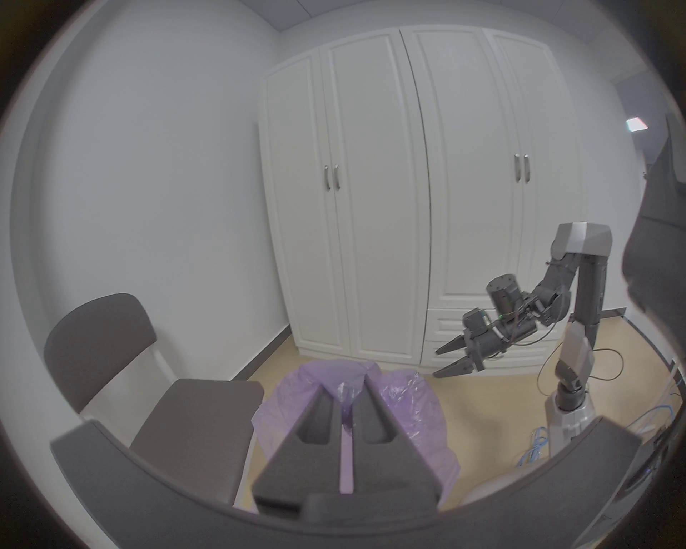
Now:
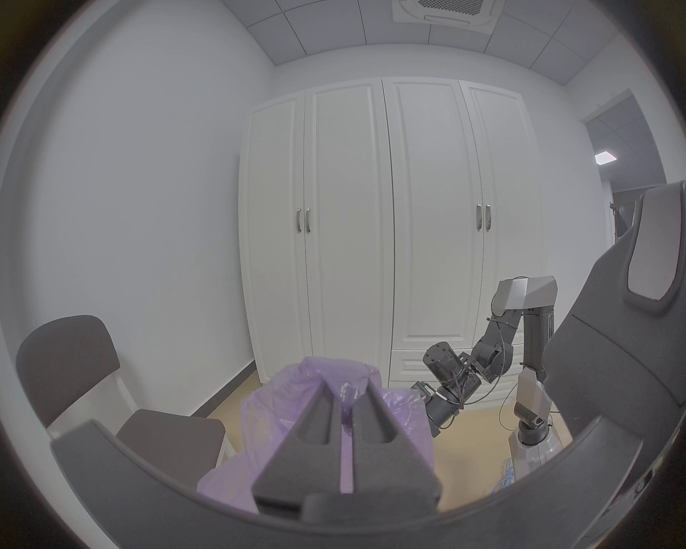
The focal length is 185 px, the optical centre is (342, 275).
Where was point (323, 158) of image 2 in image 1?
[346, 112]
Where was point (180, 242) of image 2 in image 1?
[208, 213]
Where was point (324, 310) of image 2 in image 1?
[358, 269]
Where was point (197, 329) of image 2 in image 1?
[233, 297]
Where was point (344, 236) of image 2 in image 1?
[376, 190]
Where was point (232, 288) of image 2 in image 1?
[264, 256]
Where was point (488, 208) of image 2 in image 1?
[526, 159]
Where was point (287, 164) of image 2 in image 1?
[309, 123]
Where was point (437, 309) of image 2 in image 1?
[475, 266]
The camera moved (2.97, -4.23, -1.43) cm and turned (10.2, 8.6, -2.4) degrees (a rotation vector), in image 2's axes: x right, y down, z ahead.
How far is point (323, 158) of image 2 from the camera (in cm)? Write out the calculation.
Match in image 1: (346, 112)
Lens distortion: too large to triangulate
Estimated depth ≈ 75.7 cm
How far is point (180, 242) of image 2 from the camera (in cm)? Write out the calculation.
Match in image 1: (208, 213)
Lens distortion: too large to triangulate
Estimated depth ≈ 73.4 cm
